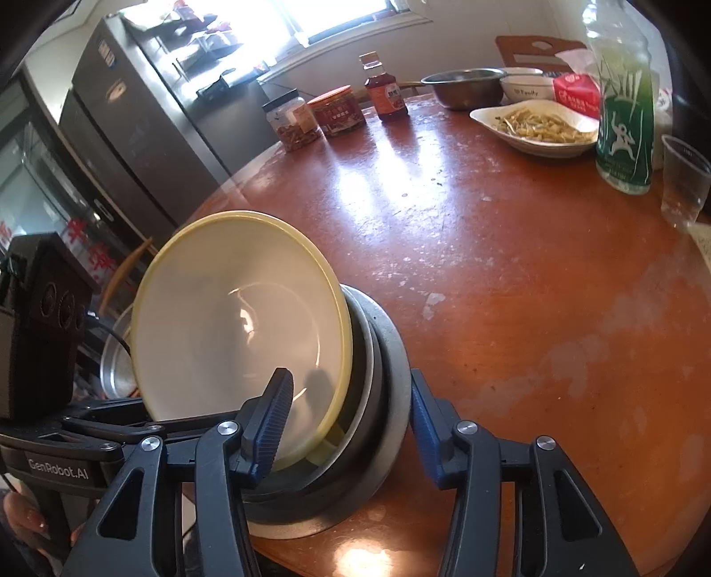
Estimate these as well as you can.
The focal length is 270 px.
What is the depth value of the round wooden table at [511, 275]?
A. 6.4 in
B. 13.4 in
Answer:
A.
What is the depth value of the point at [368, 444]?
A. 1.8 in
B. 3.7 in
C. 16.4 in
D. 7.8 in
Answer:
B.
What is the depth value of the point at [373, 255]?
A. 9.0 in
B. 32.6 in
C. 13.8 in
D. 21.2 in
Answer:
A.
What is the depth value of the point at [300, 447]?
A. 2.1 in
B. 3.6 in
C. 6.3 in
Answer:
B.
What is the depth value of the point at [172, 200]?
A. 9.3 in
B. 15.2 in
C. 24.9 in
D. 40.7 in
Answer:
D.
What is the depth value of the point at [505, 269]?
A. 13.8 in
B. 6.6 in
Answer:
B.
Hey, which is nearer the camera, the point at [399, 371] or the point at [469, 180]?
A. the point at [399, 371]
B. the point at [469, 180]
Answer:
A.
